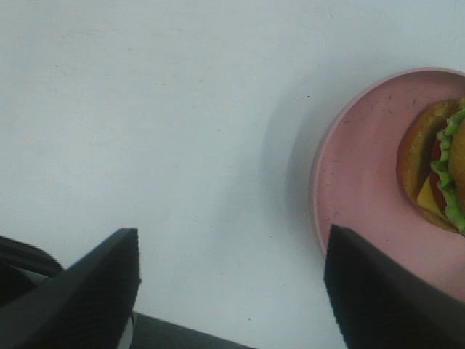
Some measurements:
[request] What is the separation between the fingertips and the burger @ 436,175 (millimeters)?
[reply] I estimate 203 mm.
